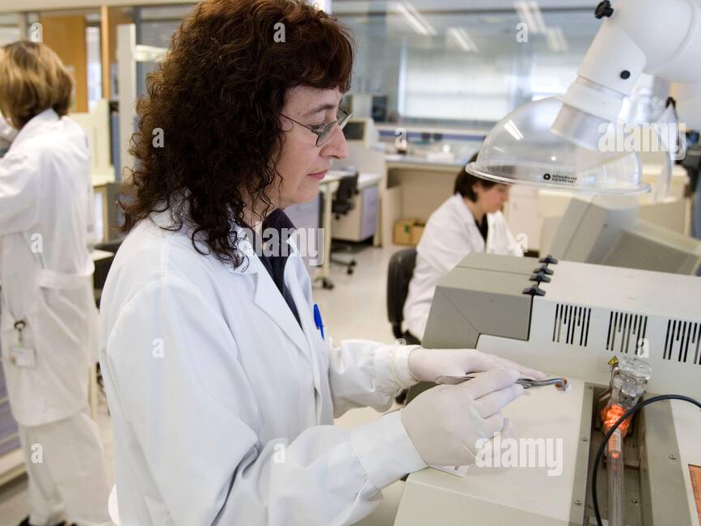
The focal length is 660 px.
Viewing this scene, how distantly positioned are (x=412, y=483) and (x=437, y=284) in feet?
1.58

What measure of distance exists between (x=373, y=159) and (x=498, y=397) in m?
5.77

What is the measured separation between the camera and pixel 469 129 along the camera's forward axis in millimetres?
7457

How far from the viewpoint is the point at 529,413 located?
0.98 metres

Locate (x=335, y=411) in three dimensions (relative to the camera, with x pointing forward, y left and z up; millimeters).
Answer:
(1245, 29, -283)

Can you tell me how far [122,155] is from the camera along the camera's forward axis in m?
4.31

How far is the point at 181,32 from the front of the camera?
0.92m

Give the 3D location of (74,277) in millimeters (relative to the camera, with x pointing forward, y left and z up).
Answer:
(1899, 829, -45)

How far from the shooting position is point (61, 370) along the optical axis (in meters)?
1.89

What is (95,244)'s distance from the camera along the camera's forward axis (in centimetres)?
275

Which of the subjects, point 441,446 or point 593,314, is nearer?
point 441,446

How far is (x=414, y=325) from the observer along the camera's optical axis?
2.48 meters

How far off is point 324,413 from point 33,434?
130 centimetres

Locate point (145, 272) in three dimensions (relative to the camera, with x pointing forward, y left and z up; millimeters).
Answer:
(799, 256, -12)

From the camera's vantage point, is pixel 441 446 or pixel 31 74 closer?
pixel 441 446

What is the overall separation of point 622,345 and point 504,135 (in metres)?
0.40

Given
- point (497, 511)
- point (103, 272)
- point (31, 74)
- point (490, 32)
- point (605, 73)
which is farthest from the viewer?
point (490, 32)

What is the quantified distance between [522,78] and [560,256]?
5.46 metres

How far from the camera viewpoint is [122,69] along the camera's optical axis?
410 cm

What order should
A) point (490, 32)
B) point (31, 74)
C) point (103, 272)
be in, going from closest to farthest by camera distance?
point (31, 74) < point (103, 272) < point (490, 32)

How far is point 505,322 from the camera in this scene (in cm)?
117

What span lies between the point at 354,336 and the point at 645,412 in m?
2.89
